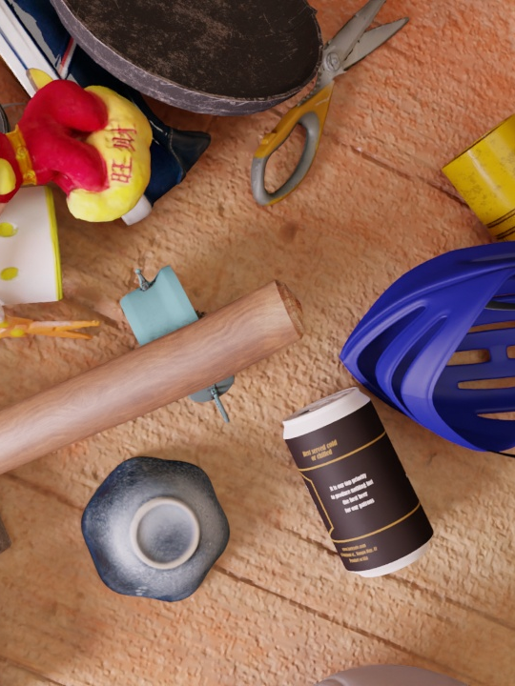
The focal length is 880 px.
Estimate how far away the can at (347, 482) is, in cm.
65.5
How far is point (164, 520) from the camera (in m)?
0.608
